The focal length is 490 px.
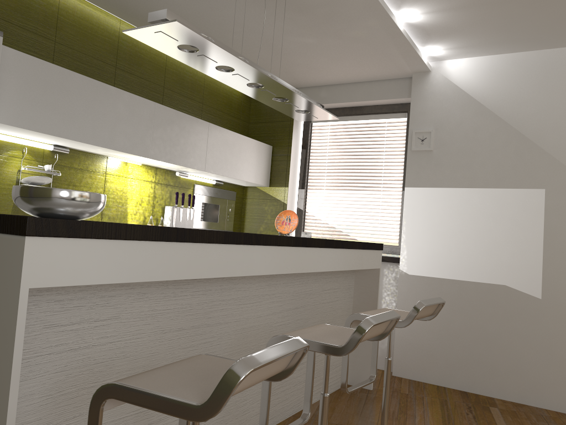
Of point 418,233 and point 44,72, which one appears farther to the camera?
point 418,233

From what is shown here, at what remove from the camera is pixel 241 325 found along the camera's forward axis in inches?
102

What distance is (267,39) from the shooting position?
387cm

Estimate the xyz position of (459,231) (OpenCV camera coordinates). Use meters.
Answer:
(1.46, 0.16, 4.07)

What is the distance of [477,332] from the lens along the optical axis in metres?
3.94

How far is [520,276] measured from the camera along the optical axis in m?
3.82

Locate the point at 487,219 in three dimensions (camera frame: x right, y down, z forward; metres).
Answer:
(1.66, 0.06, 3.97)

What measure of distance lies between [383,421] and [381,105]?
119 inches

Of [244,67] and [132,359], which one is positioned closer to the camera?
[132,359]

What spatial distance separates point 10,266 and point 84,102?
209cm

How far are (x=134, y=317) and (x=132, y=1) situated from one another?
95.5 inches

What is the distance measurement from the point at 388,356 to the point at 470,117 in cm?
229

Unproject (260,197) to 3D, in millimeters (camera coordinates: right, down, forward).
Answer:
(-244, -162, 5222)

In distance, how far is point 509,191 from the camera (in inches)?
154

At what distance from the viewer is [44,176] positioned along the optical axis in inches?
131

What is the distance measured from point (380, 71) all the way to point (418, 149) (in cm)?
78

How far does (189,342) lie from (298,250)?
2.53ft

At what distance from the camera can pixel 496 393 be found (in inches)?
151

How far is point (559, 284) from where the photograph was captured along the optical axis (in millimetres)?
3680

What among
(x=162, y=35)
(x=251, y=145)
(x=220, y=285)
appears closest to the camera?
(x=162, y=35)

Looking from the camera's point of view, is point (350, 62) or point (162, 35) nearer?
point (162, 35)

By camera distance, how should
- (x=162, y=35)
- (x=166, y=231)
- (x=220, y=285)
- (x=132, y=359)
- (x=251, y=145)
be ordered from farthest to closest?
(x=251, y=145) → (x=220, y=285) → (x=162, y=35) → (x=132, y=359) → (x=166, y=231)

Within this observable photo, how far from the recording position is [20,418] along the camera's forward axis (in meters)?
1.55
